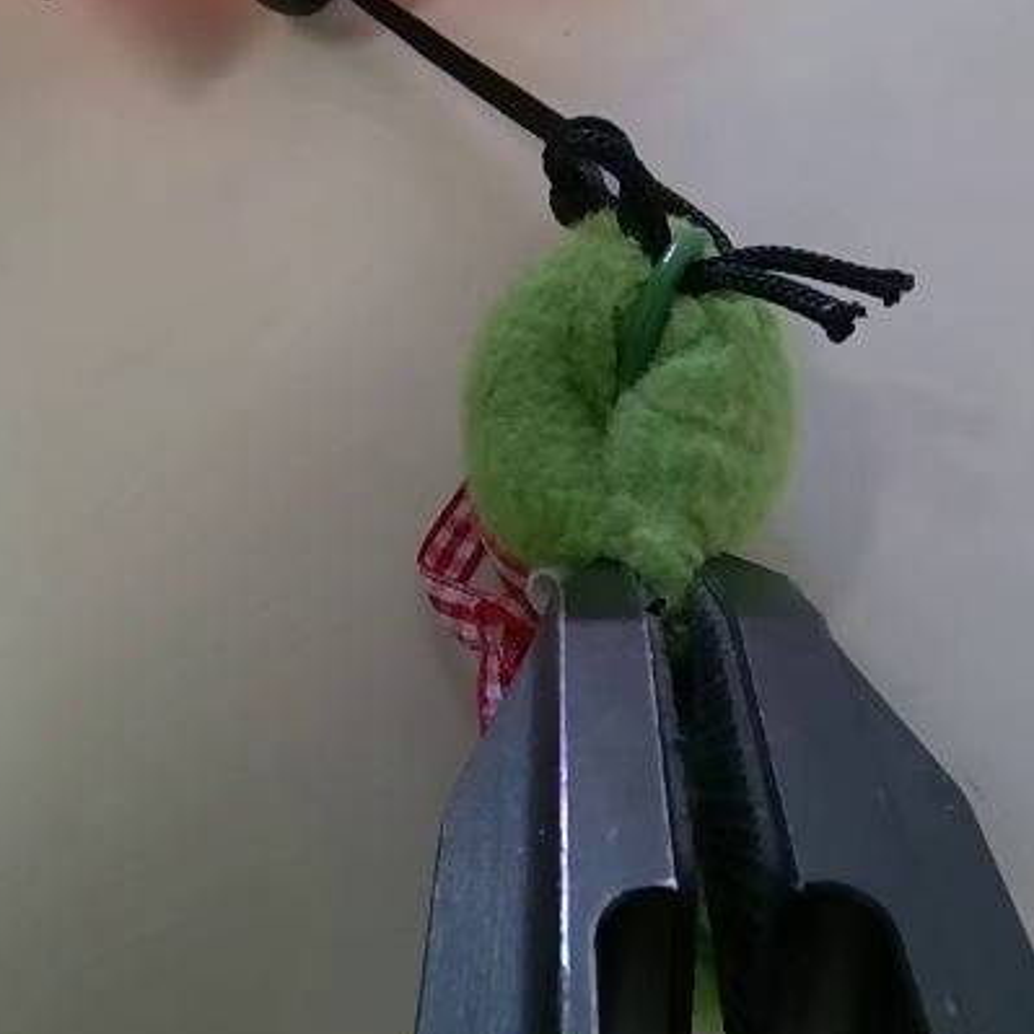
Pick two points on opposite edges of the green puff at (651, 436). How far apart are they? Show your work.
Physical size ≈ 3.4 cm
Edge pixels: (477, 338), (770, 504)
Size in the image = √((770 - 477)² + (504 - 338)²) = 337 px
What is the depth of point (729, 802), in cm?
6.8
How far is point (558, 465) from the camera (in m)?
0.096
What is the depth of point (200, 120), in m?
0.147
